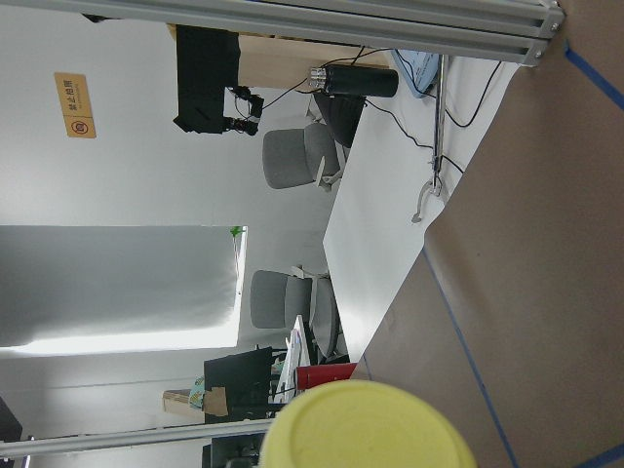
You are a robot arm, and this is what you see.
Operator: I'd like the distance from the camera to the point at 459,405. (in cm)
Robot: 69.9 cm or so.
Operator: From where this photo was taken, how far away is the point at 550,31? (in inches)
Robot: Depth: 19.5 in.
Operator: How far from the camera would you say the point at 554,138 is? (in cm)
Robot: About 51.0 cm.
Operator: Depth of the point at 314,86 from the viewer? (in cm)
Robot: 114.2 cm from the camera.
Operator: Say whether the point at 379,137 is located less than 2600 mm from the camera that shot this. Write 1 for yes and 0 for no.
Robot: 1
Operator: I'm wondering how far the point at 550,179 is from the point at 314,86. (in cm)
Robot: Somewhere around 74.8 cm.
